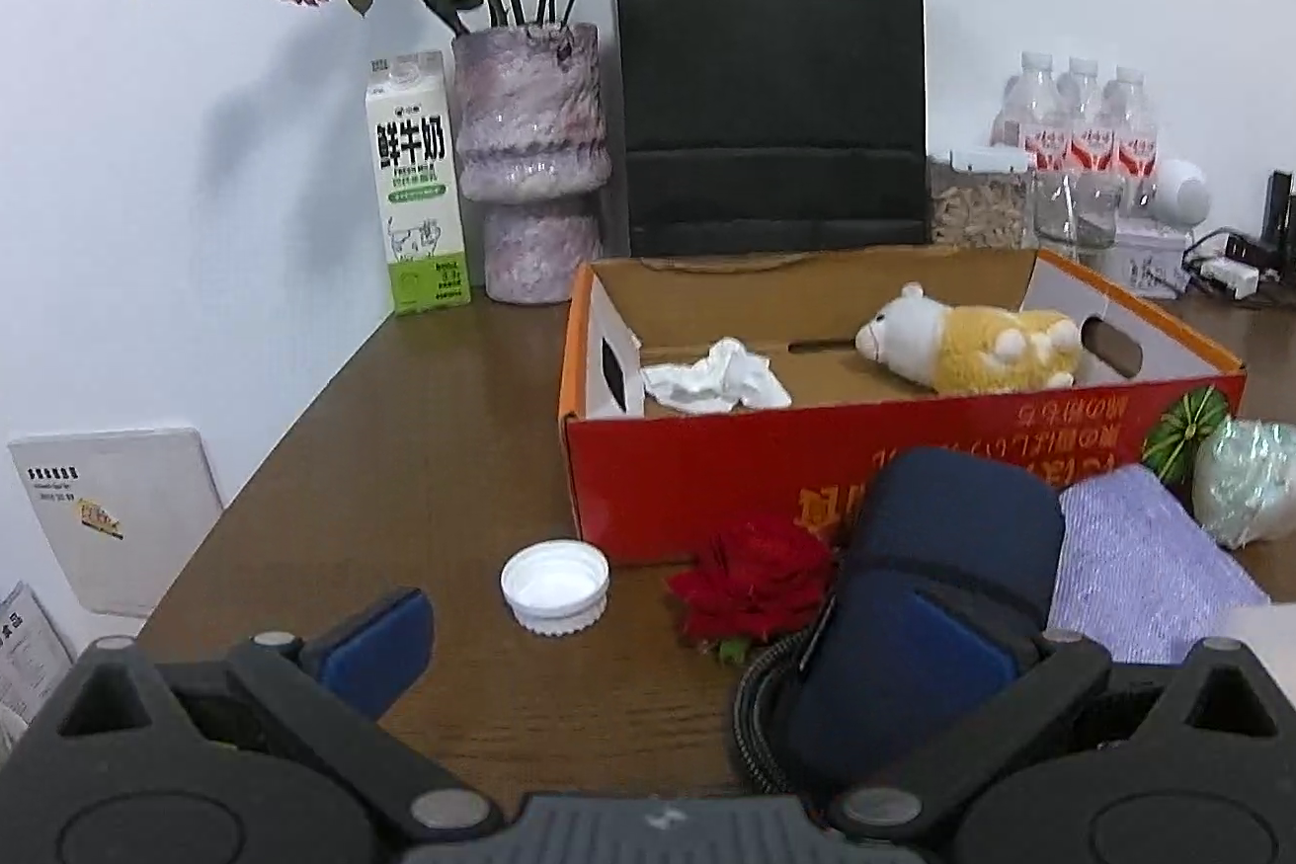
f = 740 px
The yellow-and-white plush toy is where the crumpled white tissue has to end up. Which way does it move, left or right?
right
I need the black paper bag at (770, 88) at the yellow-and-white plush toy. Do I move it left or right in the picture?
right
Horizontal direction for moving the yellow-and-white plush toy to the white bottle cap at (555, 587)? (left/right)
left
